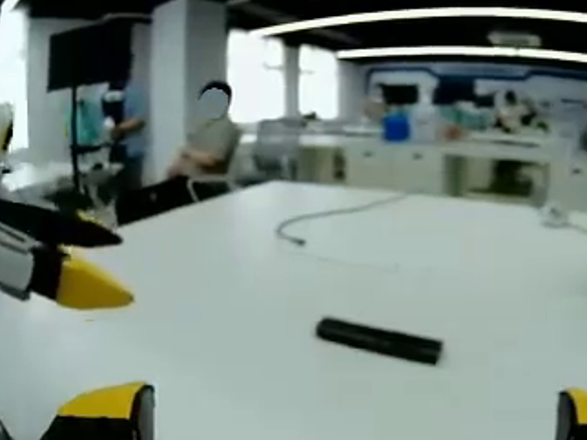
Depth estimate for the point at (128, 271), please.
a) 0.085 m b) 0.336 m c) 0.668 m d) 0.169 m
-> c
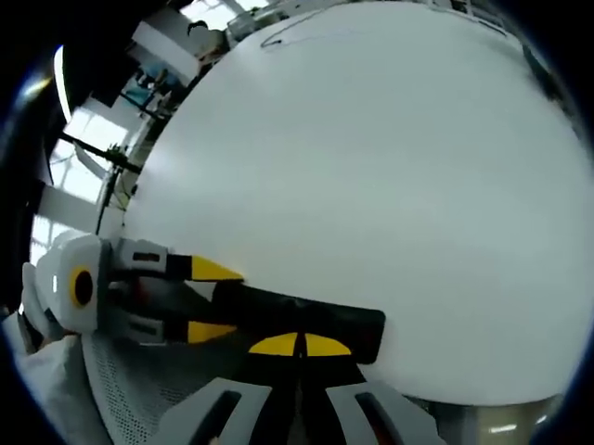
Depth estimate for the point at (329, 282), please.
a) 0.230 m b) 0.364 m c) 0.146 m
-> c
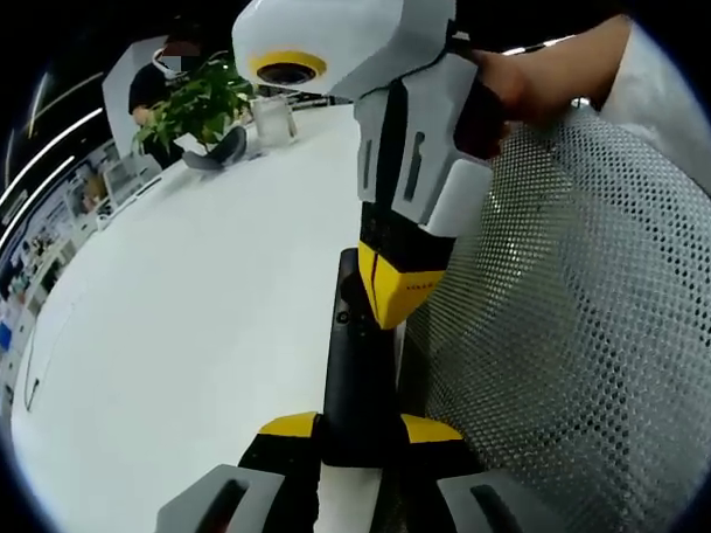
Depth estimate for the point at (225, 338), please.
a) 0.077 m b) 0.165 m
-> b
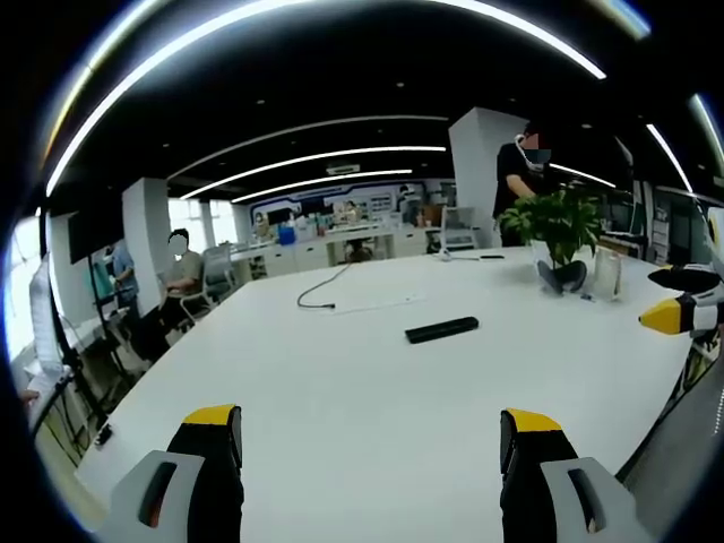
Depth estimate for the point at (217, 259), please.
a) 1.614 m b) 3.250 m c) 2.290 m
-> c
